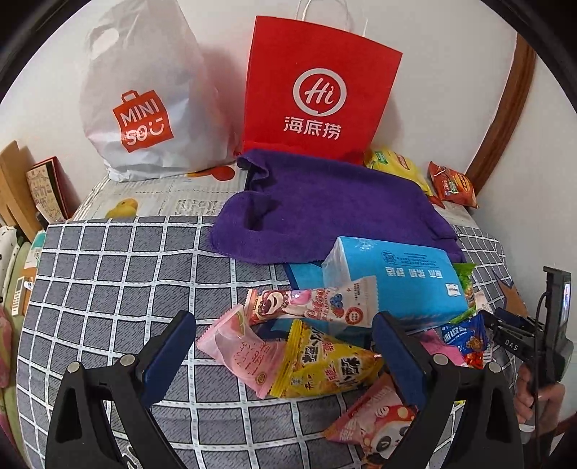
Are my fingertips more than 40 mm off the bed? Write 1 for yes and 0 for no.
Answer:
1
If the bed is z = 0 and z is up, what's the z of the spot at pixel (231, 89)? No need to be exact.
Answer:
about 128 mm
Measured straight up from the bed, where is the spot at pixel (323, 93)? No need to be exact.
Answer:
about 152 mm
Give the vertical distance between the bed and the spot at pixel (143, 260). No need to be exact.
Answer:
about 0 mm
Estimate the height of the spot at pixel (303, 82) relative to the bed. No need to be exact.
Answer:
about 164 mm
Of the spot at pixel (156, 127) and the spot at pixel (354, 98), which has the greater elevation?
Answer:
the spot at pixel (354, 98)
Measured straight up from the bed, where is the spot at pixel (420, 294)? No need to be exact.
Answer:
about 55 mm
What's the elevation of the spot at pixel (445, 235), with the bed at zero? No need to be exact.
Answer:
about 32 mm
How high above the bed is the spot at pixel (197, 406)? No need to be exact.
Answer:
about 0 mm
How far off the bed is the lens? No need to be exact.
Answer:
about 193 mm
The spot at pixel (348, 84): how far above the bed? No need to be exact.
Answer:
about 178 mm
